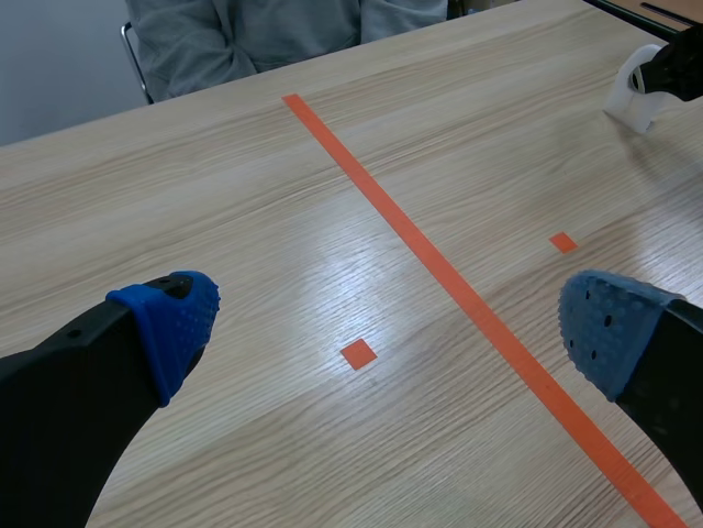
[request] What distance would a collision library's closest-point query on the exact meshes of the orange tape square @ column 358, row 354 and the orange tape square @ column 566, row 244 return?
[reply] 200 millimeters
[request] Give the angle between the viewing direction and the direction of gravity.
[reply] 37°
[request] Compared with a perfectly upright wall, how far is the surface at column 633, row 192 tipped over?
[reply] 90°
